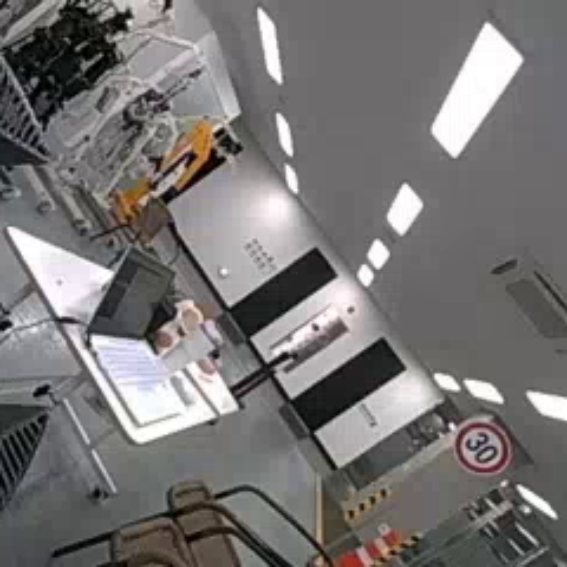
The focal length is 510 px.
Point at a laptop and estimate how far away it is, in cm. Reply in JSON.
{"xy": [138, 372], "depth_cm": 130.8}
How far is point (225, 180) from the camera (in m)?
8.831
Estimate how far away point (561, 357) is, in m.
4.285
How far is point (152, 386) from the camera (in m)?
1.348
